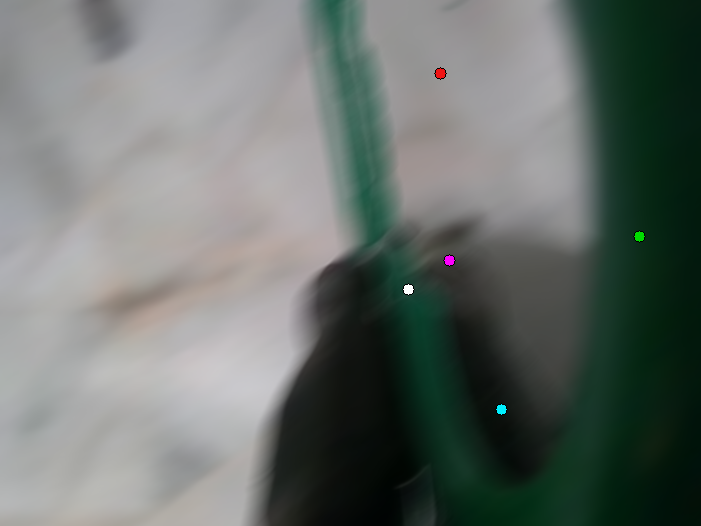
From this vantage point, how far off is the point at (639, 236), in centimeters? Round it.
Approximately 8 cm
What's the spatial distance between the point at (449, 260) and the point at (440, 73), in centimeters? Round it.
Approximately 53 cm
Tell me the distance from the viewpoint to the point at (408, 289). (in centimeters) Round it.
Approximately 7 cm
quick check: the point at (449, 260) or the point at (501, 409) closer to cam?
The point at (501, 409)
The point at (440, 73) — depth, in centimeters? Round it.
Approximately 56 cm
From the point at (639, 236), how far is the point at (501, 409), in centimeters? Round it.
Approximately 4 cm
